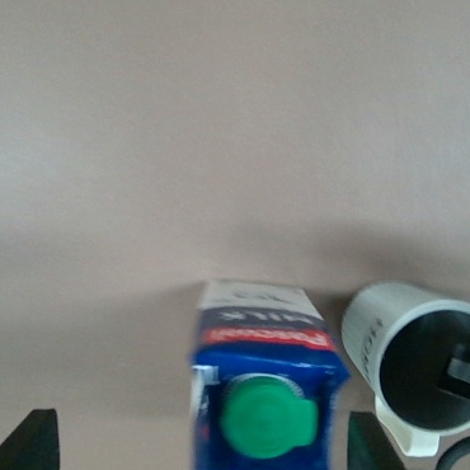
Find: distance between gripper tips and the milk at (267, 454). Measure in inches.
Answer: 1.5
